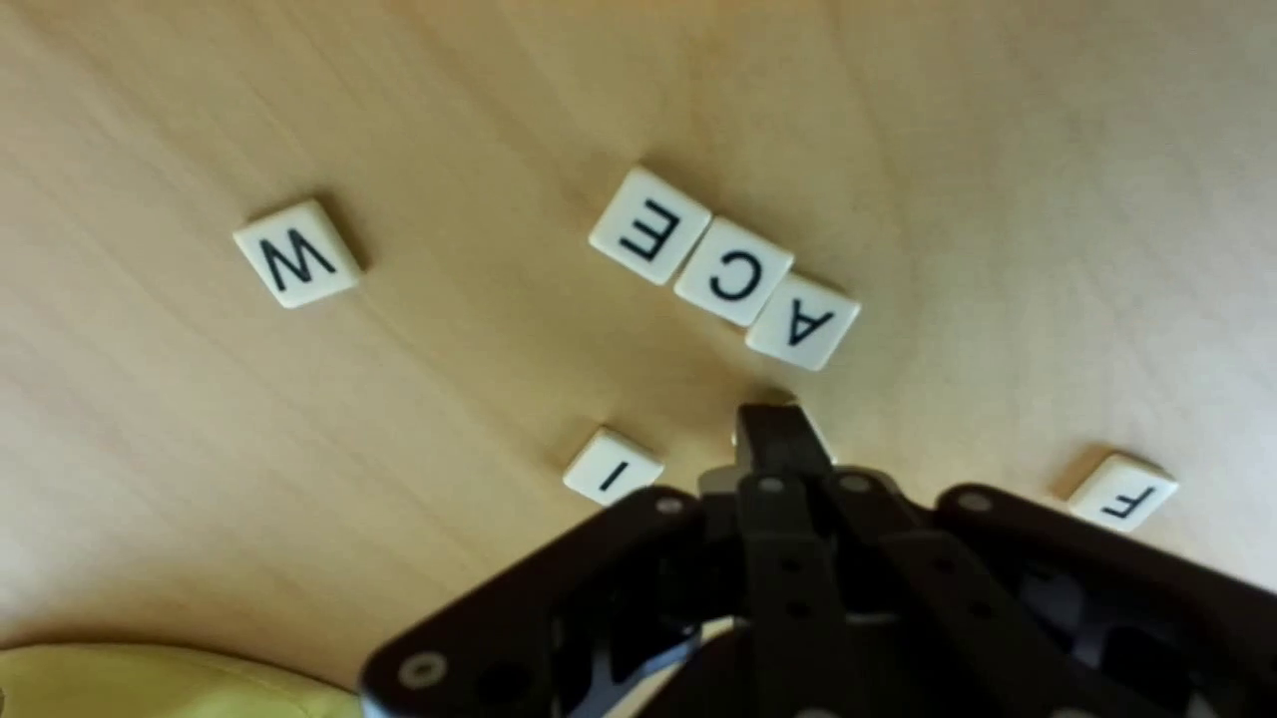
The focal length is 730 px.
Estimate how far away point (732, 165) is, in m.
0.142
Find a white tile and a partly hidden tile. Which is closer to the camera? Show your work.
White tile: pixel (294, 250), depth ≈ 14.8 cm
Partly hidden tile: pixel (614, 467), depth ≈ 17.7 cm
Depths: 14.8 < 17.7
Closer: white tile
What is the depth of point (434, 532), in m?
0.195
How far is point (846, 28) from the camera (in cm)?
13.0
